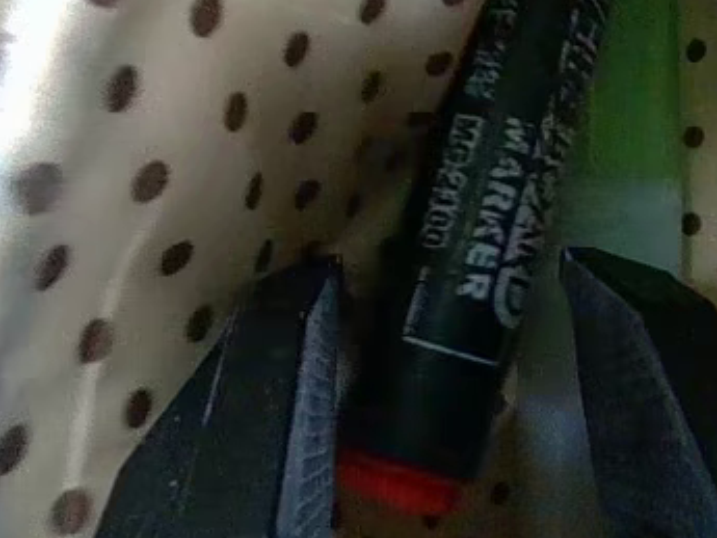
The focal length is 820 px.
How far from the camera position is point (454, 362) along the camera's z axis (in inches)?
3.85

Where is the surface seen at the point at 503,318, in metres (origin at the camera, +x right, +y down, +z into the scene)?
(0.018, 0.006, 0.101)

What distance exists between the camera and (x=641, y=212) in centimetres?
11.4

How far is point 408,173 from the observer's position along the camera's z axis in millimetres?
107

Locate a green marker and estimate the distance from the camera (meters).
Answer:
[632,109], 0.115 meters

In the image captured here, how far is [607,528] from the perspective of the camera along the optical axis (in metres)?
0.085

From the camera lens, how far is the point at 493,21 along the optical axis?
3.92 inches

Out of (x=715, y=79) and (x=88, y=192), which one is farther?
(x=715, y=79)

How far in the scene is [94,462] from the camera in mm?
78

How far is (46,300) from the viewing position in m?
0.069

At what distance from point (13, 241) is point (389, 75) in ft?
0.150

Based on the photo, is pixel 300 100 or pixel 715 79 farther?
pixel 715 79

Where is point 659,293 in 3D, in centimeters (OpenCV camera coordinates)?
(3.1, 0.3, 8.1)

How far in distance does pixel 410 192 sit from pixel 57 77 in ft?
0.177

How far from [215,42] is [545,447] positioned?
2.75 inches

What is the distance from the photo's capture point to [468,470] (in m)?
0.098

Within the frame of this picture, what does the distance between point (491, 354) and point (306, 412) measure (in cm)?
3.7

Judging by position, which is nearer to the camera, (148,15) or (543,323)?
(148,15)
